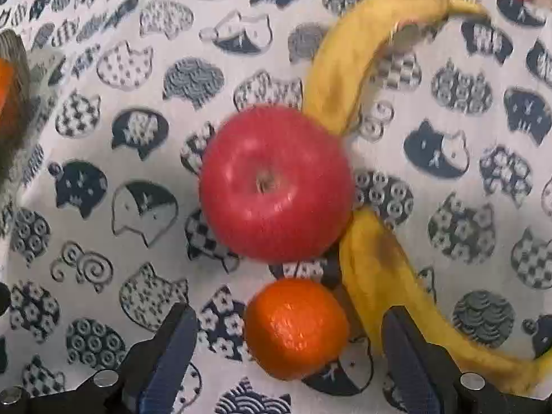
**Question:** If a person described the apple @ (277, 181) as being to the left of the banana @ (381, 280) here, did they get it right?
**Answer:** Yes

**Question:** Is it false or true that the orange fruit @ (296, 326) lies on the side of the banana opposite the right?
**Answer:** True

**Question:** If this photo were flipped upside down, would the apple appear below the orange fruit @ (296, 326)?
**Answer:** Yes

